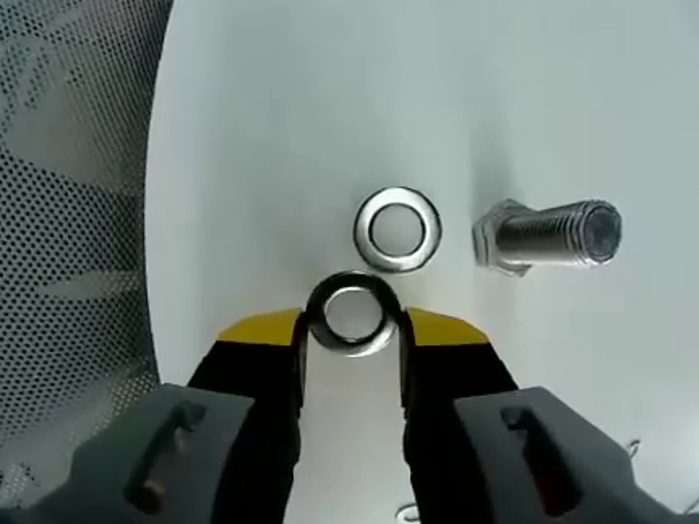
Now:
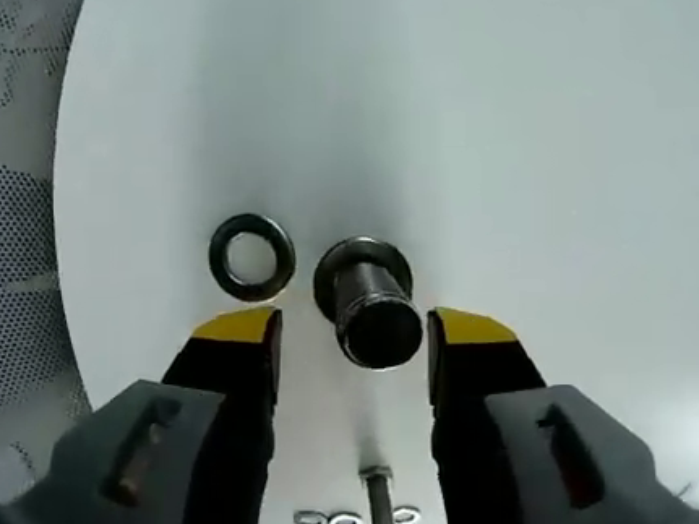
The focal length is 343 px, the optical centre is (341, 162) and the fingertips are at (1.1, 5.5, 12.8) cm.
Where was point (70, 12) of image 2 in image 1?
[157, 2]
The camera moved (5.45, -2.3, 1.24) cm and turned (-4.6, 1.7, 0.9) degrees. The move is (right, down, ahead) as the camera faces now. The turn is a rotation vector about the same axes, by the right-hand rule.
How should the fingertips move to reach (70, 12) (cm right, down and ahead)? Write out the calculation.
Match in image 1: (157, 2)
Lens distortion: too large to triangulate
Estimated depth: about 16.4 cm
Right of the camera: about -18.8 cm
Down from the camera: about -10.5 cm
Offset = (right, down, depth) - fingertips = (-18.8, -10.5, 16.4) - (1.1, 5.5, 12.8) = (-19.9, -16.0, 3.6) cm
Is that point where the fingertips would close? no
